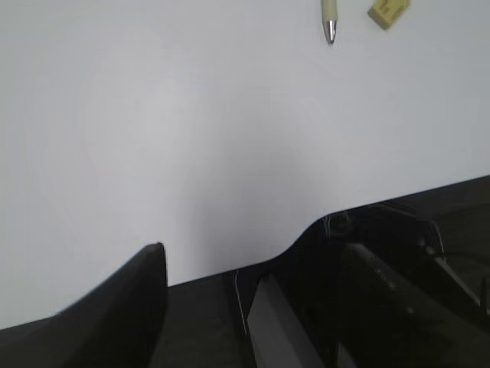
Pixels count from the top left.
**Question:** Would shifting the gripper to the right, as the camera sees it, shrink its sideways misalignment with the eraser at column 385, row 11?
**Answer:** yes

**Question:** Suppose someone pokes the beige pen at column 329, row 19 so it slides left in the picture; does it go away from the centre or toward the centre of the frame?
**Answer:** toward the centre

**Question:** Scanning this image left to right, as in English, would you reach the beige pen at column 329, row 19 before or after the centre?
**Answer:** after

